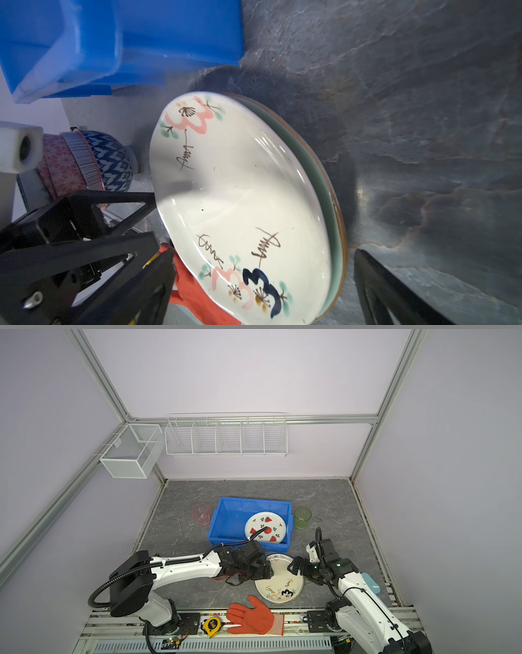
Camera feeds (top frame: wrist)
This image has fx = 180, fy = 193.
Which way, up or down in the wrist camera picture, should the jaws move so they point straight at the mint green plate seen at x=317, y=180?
up

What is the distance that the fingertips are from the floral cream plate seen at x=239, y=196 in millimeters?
70

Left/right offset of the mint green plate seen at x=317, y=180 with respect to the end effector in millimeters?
31 right

